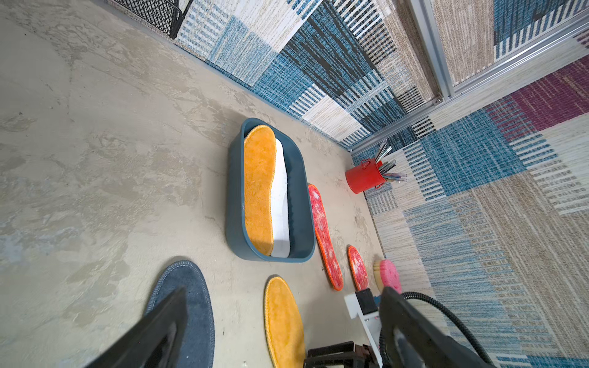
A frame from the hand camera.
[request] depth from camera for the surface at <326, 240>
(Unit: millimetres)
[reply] Approx. 499 millimetres.
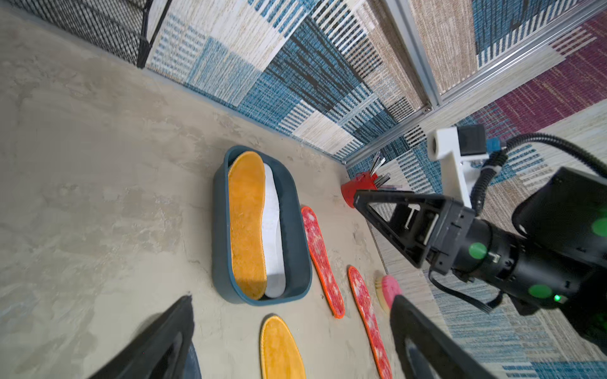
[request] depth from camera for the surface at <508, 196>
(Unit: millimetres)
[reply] Approx. 596 millimetres.
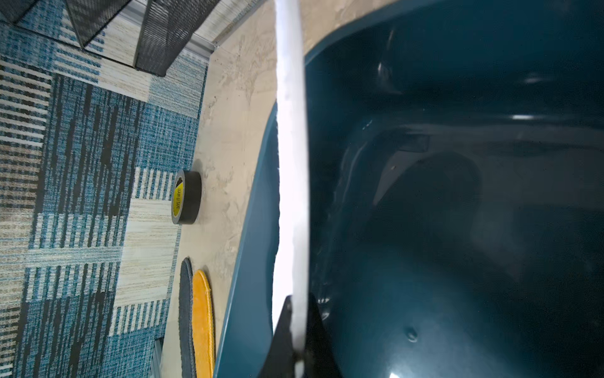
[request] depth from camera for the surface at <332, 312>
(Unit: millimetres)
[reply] Approx. 154 millimetres.
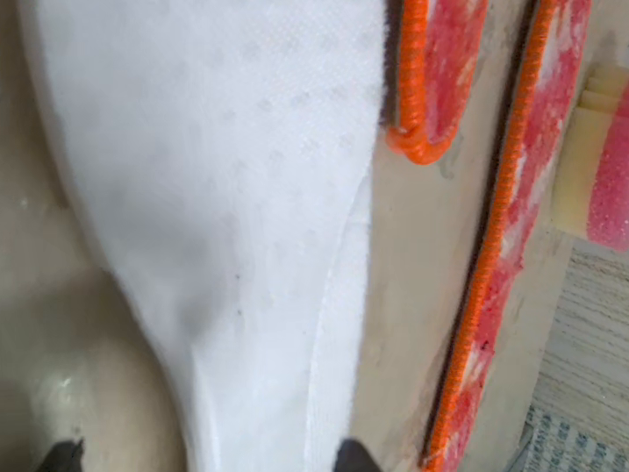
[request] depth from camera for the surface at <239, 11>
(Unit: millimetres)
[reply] Approx. 88 millimetres.
